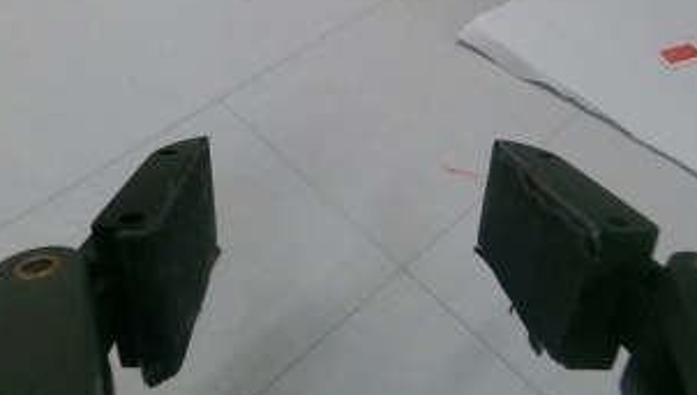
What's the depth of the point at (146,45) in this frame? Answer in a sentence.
I'd say 7.8 in.
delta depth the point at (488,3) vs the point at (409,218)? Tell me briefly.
Something like 2.5 in.
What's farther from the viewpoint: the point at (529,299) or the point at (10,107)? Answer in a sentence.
That would be the point at (10,107).
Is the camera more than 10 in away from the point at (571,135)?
No
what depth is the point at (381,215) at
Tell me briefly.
Around 6.2 in.
